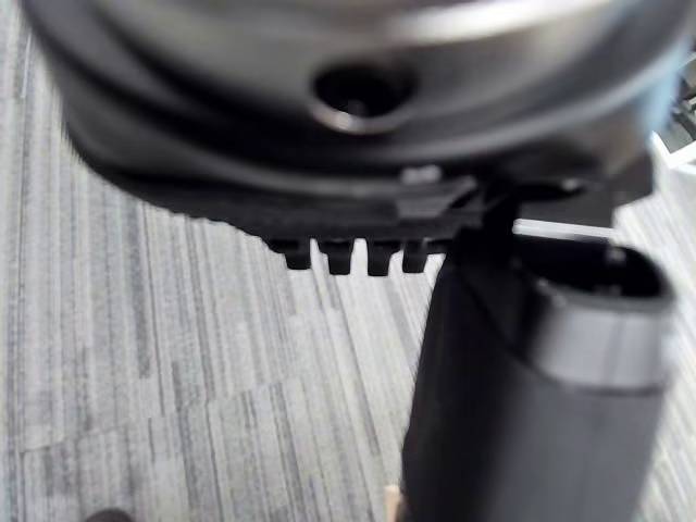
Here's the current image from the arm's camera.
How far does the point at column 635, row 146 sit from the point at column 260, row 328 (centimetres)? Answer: 50.4
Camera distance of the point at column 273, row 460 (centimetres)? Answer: 45.5
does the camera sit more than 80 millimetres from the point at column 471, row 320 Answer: nope
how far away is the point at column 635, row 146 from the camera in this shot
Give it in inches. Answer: 1.8
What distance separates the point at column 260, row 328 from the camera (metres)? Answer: 0.501
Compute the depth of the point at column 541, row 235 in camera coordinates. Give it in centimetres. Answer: 4.8
